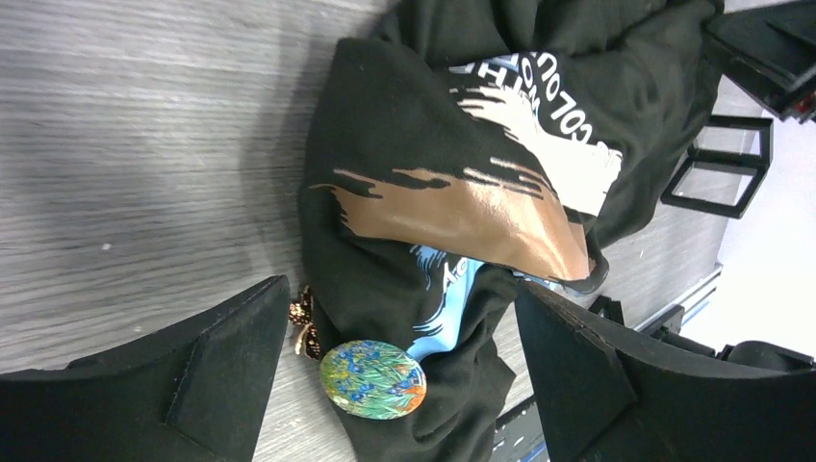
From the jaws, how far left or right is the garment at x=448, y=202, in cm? right: 1.7 cm
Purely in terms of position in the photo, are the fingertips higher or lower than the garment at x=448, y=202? lower
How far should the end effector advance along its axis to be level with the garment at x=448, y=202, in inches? 0.6 in
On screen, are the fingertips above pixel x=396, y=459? yes
